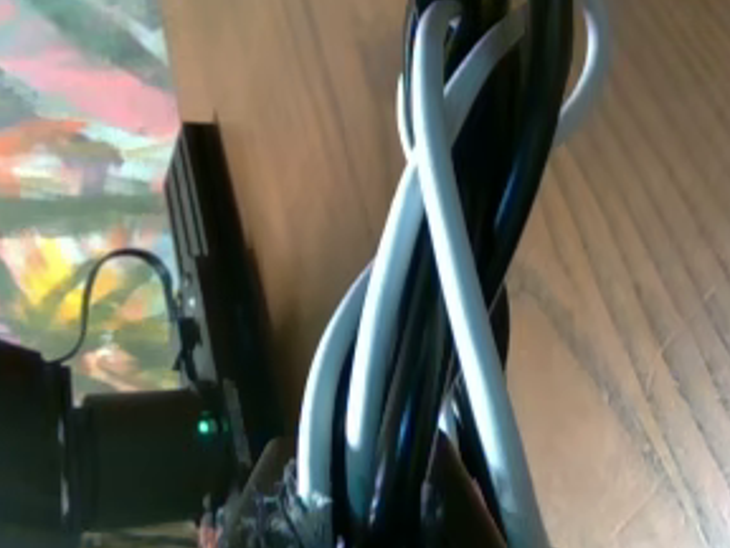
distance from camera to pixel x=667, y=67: 185 mm
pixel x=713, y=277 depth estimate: 175 mm
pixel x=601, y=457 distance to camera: 206 mm
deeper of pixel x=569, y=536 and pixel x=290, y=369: pixel x=290, y=369
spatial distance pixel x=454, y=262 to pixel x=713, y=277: 117 mm
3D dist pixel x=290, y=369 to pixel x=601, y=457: 207 mm
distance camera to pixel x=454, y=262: 78 mm
